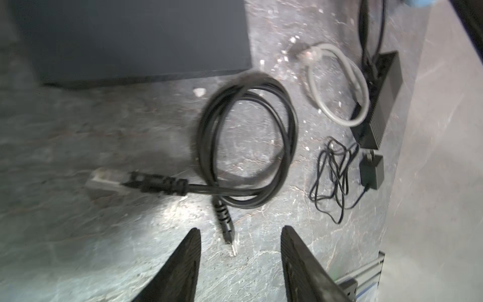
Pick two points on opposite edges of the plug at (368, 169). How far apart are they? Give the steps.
True span ≈ 4.2 cm
Opposite edges: (359, 169), (383, 169)
Apparent span = 383 - 359 = 24 px
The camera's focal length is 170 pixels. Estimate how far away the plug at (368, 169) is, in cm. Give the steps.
Distance = focal length × true span / apparent span = 170 × 4.2 / 24 = 29.8 cm
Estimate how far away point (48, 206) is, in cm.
8.5
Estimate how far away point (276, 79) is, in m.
0.17
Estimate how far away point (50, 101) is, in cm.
8.1
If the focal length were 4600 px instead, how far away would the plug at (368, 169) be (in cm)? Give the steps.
Distance = focal length × true span / apparent span = 4600 × 4.2 / 24 = 805.0 cm
